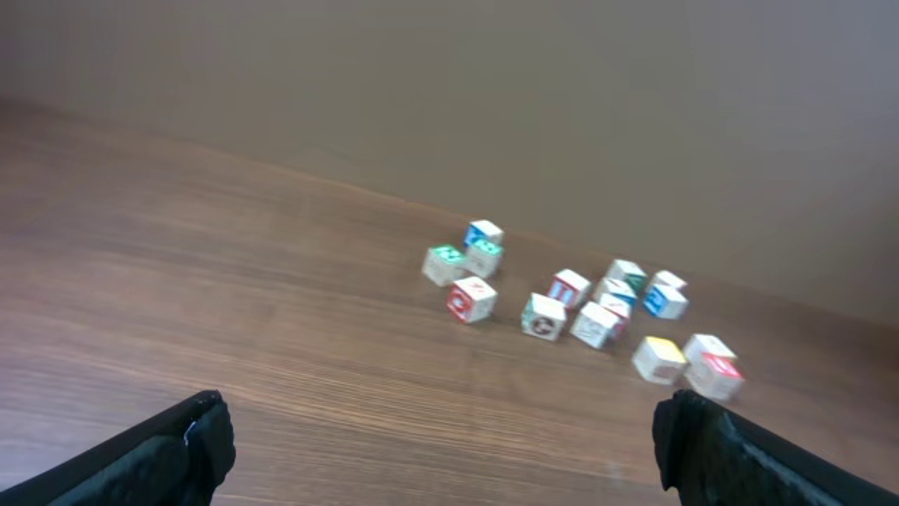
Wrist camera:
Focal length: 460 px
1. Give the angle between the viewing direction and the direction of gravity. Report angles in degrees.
62 deg
